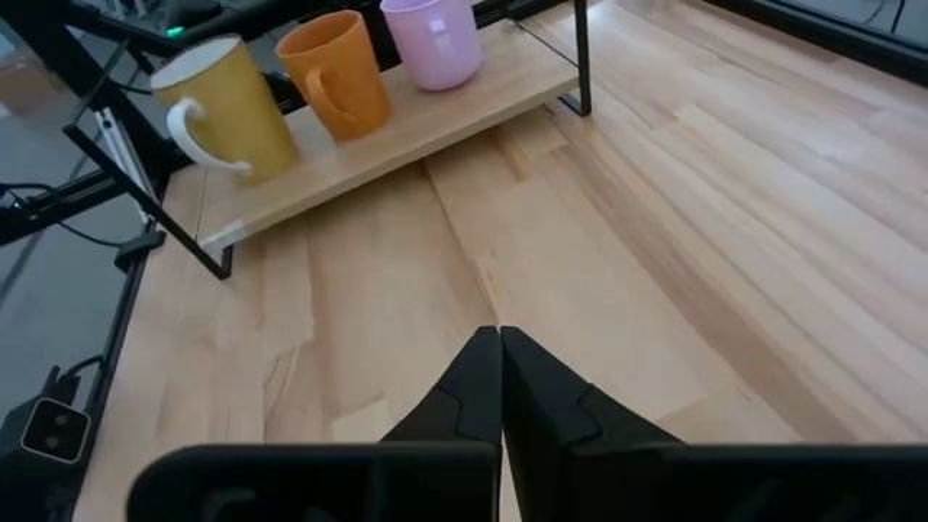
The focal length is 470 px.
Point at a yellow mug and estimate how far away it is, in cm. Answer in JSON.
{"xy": [226, 125], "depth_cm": 42.8}
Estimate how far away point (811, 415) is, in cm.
24.7
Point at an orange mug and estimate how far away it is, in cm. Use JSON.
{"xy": [324, 50], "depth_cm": 41.0}
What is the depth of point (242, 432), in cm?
34.1
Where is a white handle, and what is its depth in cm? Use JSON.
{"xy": [184, 108], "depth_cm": 39.7}
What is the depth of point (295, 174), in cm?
47.5
